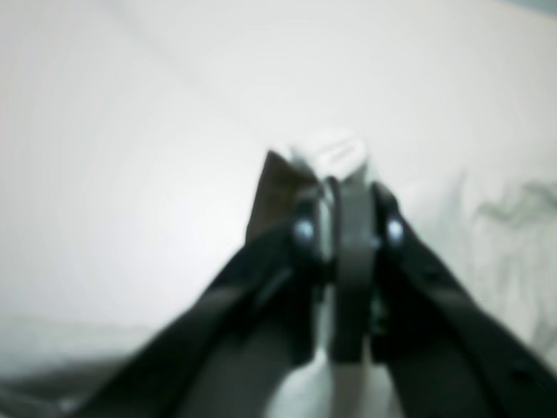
the point at (556, 176) to the point at (444, 187) dist (mm): 110
true distance the point at (552, 26) to the point at (128, 129) (mm): 409
distance from camera to the point at (128, 129) (mm): 313
camera depth of the point at (512, 358) (mm): 60
